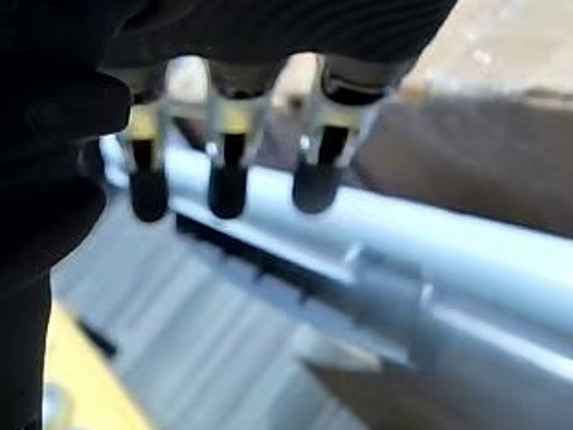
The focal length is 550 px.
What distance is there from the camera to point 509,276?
16.8cm

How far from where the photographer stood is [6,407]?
74 millimetres

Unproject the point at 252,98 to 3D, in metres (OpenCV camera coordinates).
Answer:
(-0.008, -0.027, 0.138)

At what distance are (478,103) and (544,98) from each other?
0.02m

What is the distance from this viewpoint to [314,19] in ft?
0.30

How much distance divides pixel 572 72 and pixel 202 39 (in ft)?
0.39

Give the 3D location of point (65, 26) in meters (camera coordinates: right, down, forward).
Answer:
(-0.024, -0.020, 0.059)

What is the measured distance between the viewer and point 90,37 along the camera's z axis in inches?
2.46

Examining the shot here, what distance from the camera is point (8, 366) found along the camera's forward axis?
0.07m

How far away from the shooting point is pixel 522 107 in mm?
181

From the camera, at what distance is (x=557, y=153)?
18.7 centimetres

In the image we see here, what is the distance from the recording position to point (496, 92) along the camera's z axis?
184 millimetres

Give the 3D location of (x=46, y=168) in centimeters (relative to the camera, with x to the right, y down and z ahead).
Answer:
(-2.8, -0.6, 6.2)

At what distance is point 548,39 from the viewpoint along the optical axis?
7.22 inches
